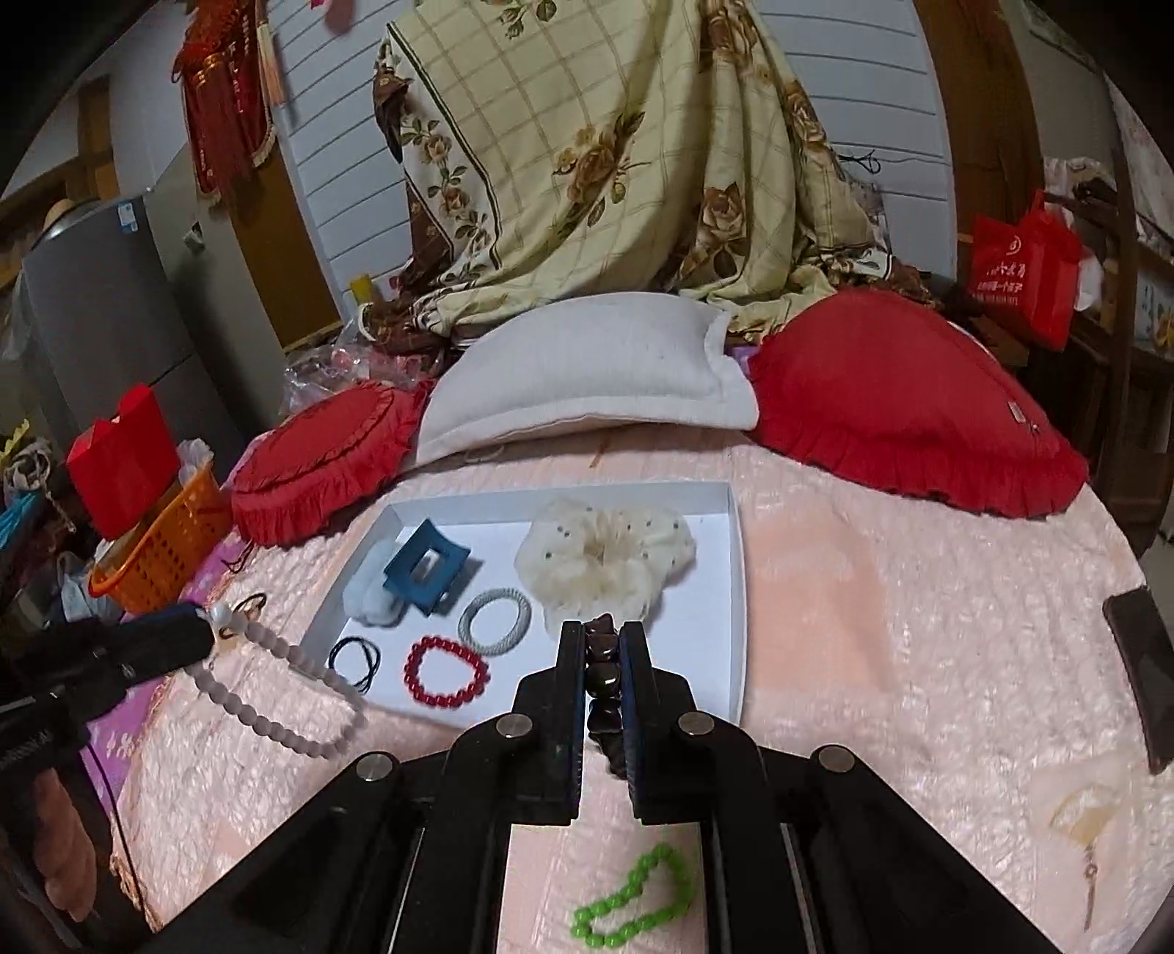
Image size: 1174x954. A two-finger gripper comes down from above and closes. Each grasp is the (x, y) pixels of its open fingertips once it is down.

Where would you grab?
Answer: [[715, 645], [762, 644]]

